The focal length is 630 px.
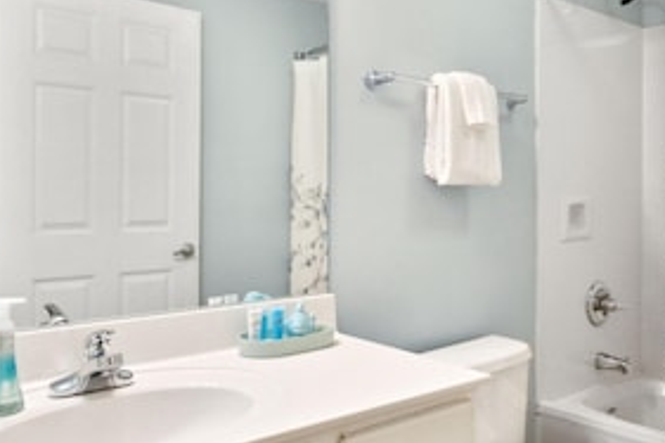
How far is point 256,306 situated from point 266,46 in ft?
2.05

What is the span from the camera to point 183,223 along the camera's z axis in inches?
57.9

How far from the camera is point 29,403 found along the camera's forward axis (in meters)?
1.15

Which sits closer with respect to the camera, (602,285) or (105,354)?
(105,354)

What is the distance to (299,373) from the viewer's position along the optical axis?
1.30 m

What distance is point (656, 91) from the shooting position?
256 centimetres

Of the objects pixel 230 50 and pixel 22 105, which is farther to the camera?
pixel 230 50

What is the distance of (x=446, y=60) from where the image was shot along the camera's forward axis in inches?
74.6

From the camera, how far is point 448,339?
1940mm

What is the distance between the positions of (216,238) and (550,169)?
1300 mm

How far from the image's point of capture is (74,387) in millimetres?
1184

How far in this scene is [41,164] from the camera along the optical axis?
4.27ft

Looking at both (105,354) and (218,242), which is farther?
(218,242)

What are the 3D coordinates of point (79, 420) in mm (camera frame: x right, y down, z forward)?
(-423, 336, 1151)

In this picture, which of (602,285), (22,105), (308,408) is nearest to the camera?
(308,408)

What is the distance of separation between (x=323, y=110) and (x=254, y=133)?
0.20 m

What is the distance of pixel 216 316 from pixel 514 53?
133 cm

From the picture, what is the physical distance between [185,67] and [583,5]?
164cm

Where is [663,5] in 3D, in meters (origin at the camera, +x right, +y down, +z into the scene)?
(1.42, -0.92, 2.53)

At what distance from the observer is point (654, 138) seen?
2581mm

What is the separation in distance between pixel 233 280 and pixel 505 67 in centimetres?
117

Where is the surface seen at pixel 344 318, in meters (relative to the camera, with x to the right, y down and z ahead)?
(0.04, 0.25, 1.71)

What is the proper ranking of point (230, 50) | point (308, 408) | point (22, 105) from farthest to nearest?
point (230, 50), point (22, 105), point (308, 408)
